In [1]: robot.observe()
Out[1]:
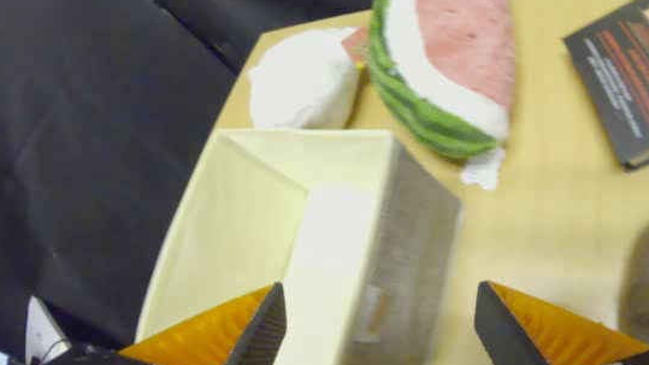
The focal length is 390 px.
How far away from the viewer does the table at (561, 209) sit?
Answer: 30.7 cm.
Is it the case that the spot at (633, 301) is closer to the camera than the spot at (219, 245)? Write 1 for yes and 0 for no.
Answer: 1
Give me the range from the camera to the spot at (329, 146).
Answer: 30.2 cm.
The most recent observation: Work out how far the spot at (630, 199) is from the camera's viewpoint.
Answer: 26.8 cm.
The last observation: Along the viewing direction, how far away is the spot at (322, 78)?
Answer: 43.8 cm.
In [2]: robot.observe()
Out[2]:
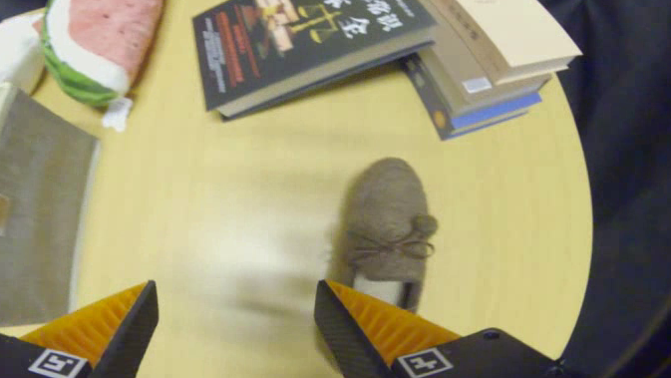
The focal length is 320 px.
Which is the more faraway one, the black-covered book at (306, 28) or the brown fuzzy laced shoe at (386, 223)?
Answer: The black-covered book.
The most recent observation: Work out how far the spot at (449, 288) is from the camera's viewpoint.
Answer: 31.6 cm.
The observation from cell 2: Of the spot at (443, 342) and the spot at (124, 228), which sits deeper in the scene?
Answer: The spot at (124, 228).
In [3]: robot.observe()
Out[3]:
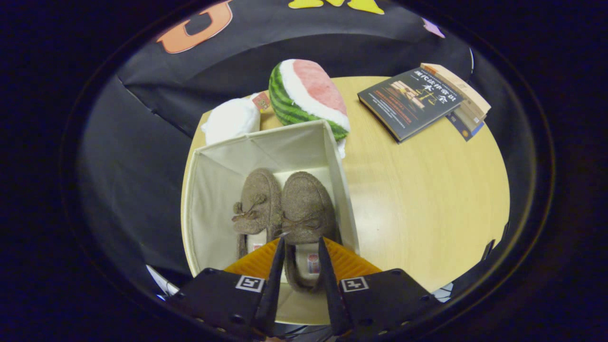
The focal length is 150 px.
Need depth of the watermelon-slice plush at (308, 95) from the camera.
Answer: 23.9 cm.
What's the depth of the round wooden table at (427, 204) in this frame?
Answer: 23.9 cm.
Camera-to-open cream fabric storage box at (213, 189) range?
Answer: 21.1 cm.
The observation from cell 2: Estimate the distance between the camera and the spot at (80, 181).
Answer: 29.1 cm.
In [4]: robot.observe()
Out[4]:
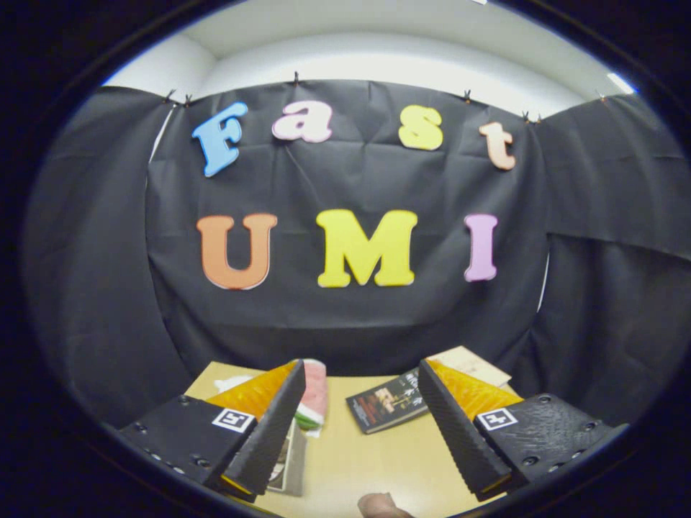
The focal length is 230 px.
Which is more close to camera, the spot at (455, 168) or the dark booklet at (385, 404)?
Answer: The dark booklet at (385, 404).
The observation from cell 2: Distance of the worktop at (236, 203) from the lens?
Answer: 32.0 cm.
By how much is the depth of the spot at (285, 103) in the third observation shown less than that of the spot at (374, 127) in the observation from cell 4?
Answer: 50.0 cm.
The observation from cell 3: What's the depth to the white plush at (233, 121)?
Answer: 28.5 cm.
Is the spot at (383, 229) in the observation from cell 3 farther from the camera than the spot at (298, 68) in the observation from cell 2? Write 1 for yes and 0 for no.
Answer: 0
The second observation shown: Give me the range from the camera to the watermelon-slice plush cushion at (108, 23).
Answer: 24.9 cm.
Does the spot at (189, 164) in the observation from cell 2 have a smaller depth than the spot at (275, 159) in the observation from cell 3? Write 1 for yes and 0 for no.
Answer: 0
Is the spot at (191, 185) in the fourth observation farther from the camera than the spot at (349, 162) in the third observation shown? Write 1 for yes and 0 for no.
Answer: 1
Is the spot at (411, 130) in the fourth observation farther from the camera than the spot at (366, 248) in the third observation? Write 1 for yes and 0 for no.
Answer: 1
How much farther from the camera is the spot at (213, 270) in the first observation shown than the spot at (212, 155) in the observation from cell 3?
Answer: 16.3 cm.
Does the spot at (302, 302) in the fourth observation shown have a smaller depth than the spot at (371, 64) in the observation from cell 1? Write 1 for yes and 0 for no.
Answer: 0
